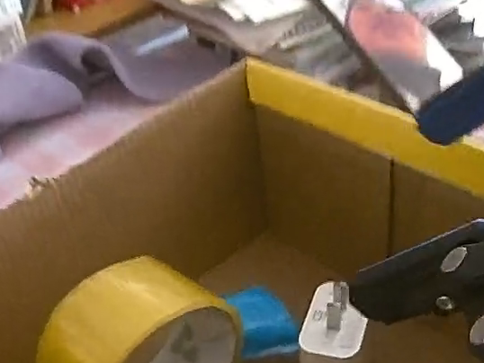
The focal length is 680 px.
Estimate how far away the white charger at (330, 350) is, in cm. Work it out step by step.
Actual span: about 2.7 cm
Edge pixels: (298, 349), (361, 351)
Span in pixels = sqrt((361 - 298)^2 + (351 - 349)^2) = 63 px
Distance = focal length * actual span / span in pixels = 680 * 2.7 / 63 = 29.1 cm
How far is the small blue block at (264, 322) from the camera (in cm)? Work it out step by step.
Actual span: about 3.9 cm
Edge pixels: (254, 287), (274, 357)
Span in pixels = sqrt((274 - 254)^2 + (357 - 287)^2) = 73 px
Distance = focal length * actual span / span in pixels = 680 * 3.9 / 73 = 36.3 cm
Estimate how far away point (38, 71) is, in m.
0.571
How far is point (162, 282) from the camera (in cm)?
29.5
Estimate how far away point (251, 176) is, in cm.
38.6
